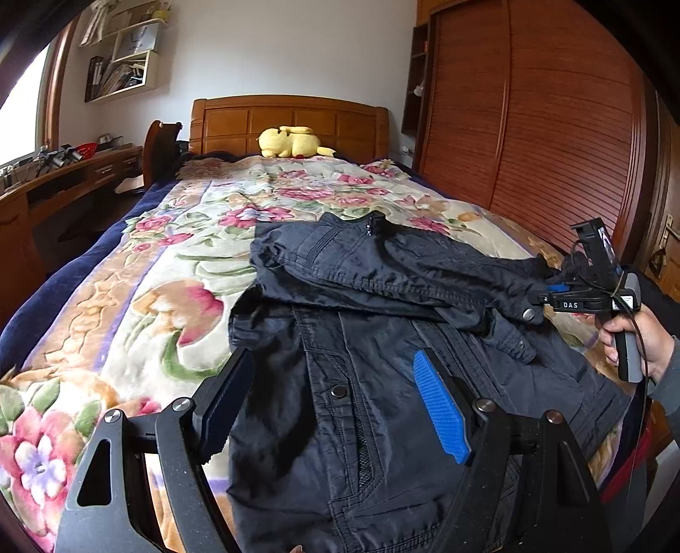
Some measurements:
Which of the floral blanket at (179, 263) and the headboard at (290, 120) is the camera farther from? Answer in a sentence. From the camera's viewpoint, the farther of the floral blanket at (179, 263) and the headboard at (290, 120) is the headboard.
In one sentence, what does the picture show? A gripper's view of a dark jacket being handled on a flower-patterned bed in a bedroom, with a second hand-held gripper on the right.
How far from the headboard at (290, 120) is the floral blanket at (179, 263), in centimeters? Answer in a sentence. Measured in 3D, the distance from the floral blanket at (179, 263) to the headboard at (290, 120) is 144 cm.
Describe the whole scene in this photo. A dark jacket lies partly folded on a bed with a floral cover, with black gripper fingers in the foreground. A hand on the right holds another gripper device at the jacket's edge. Behind are a wooden headboard with a yellow plush toy, a desk by a window, wall shelves and a large wooden wardrobe.
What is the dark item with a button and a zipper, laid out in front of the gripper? A jacket
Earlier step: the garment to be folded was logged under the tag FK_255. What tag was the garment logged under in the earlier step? FK_255
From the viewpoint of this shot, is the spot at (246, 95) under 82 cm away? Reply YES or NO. NO.
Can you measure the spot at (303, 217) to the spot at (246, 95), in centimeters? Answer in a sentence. Between the spot at (303, 217) and the spot at (246, 95), the distance is 131 cm.
